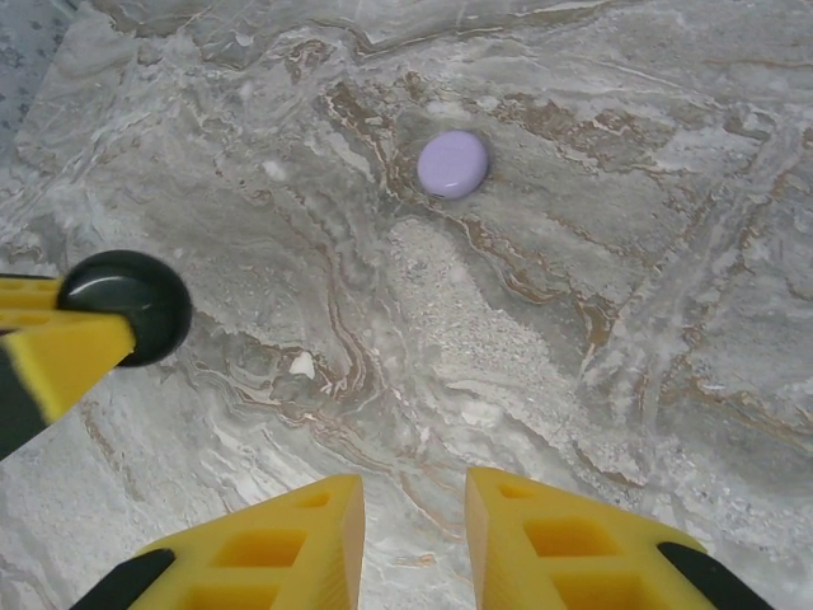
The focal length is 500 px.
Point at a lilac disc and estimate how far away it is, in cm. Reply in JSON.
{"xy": [452, 164], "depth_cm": 33.9}
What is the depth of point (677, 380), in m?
0.264
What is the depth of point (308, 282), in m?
0.376
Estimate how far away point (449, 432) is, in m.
0.301
